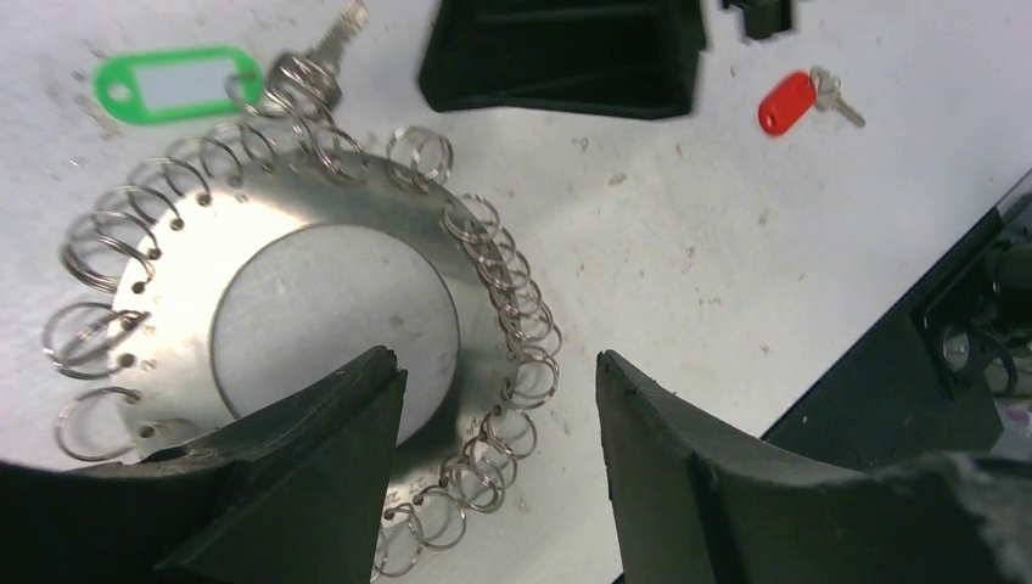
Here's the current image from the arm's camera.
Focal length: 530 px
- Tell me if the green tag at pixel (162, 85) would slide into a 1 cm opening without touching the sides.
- no
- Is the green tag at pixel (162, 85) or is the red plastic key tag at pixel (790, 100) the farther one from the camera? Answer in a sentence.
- From the camera's viewpoint, the farther of the green tag at pixel (162, 85) and the red plastic key tag at pixel (790, 100) is the red plastic key tag.
